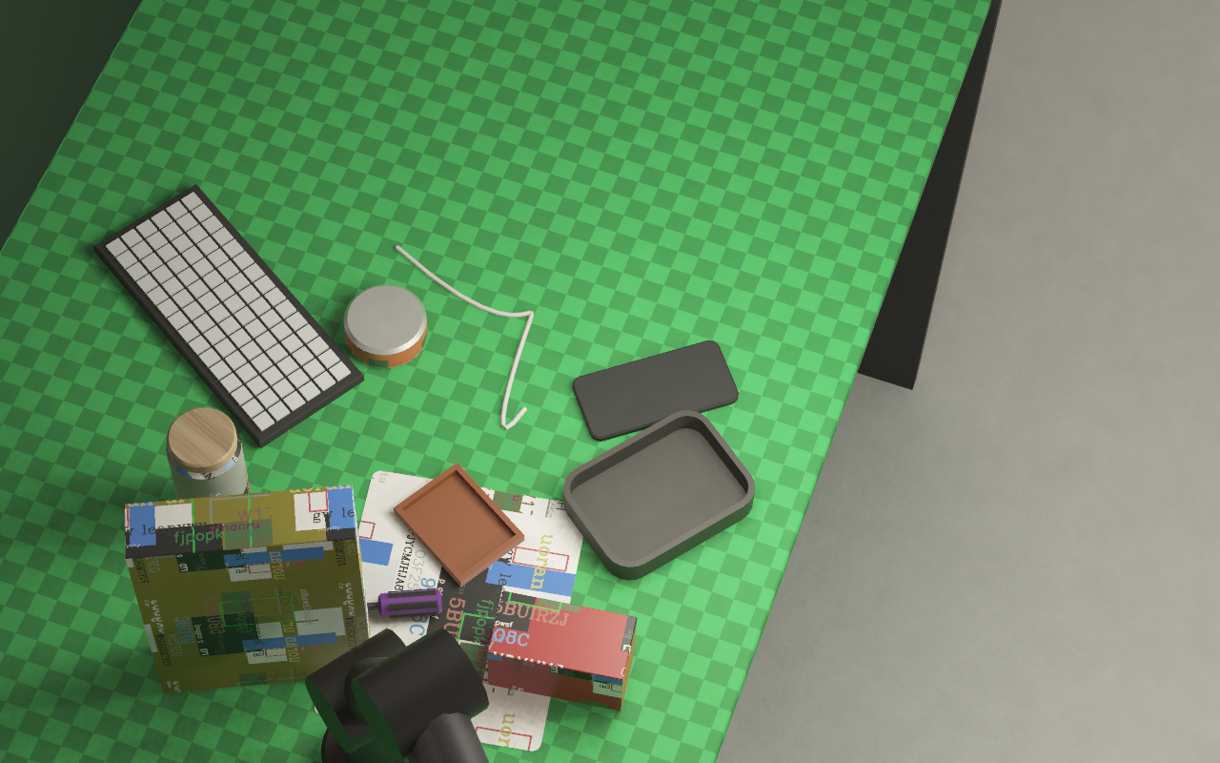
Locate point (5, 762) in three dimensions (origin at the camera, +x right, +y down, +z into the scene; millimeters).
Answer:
(-572, 360, 2631)

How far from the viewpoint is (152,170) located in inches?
117.32

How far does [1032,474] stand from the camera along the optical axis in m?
3.820

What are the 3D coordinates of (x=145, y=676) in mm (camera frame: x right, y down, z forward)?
(-448, 284, 2679)

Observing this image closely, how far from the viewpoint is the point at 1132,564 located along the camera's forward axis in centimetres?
375.2

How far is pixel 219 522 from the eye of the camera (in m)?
2.444

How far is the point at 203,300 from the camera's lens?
2.877m

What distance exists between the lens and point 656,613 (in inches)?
107.26

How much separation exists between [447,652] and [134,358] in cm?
71.6

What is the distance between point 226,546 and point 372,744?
23.9cm

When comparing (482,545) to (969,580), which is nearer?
(482,545)

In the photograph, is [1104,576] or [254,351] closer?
[254,351]

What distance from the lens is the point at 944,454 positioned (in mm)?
3833

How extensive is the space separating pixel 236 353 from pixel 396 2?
0.491 meters

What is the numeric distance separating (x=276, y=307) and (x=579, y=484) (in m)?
0.371

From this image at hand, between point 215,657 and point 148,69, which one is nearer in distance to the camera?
point 215,657

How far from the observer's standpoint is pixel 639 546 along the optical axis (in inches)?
108.55
